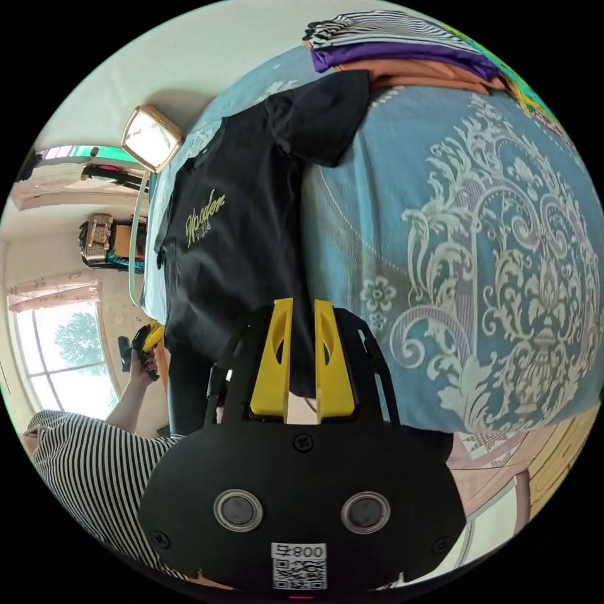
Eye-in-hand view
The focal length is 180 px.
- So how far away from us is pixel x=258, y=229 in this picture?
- Pixel x=258, y=229 has a depth from the camera of 0.281 m.
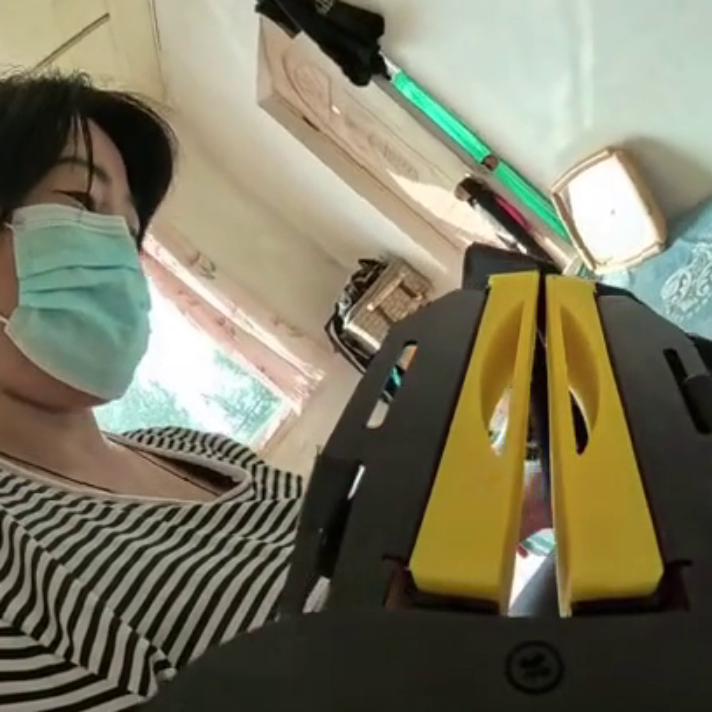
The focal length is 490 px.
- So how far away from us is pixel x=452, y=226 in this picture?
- Pixel x=452, y=226 has a depth from the camera of 2.477 m.
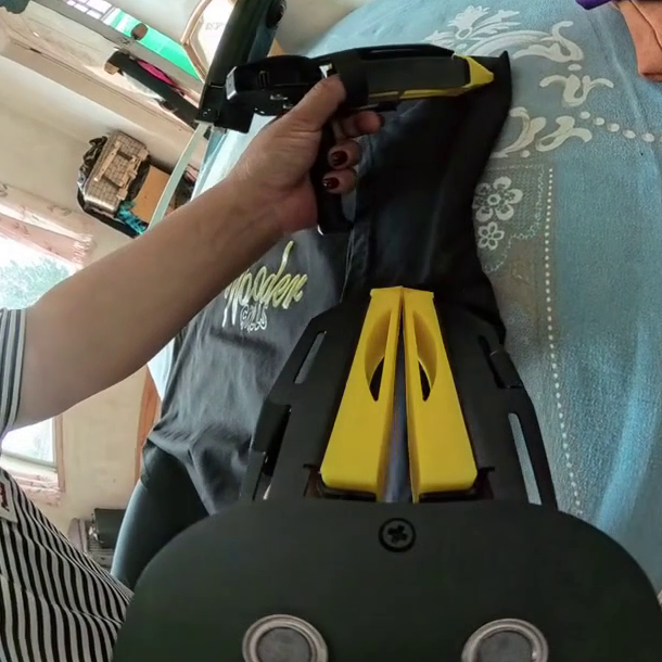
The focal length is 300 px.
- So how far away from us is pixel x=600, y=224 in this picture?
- Pixel x=600, y=224 has a depth from the camera of 0.121 m.
